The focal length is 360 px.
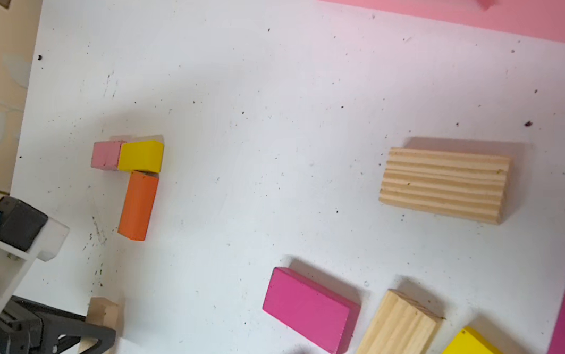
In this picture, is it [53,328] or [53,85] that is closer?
[53,328]

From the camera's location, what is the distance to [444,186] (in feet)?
0.597

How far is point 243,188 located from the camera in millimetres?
282

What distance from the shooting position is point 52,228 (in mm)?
298

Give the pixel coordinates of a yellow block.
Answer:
(142, 155)

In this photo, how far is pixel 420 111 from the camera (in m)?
0.214

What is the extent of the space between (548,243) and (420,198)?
0.195 feet

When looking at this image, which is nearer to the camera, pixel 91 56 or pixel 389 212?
pixel 389 212

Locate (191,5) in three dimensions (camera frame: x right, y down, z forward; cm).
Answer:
(-9.1, -15.8, 38.2)

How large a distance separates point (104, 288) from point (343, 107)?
30.0 cm

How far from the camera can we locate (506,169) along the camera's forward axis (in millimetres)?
167

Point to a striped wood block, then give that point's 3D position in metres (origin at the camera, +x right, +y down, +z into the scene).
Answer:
(445, 185), at (0.083, 0.005, 0.182)

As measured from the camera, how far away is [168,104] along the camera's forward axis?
1.210 ft

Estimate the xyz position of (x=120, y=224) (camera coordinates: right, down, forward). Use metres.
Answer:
(-0.158, 0.045, 0.349)

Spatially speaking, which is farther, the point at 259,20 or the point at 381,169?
the point at 259,20

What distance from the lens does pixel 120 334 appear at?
1.098ft

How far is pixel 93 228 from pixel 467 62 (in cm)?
39.5

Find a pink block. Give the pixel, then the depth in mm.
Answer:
[107, 155], 402 mm

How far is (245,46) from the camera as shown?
0.318 meters

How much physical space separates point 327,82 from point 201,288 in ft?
0.583
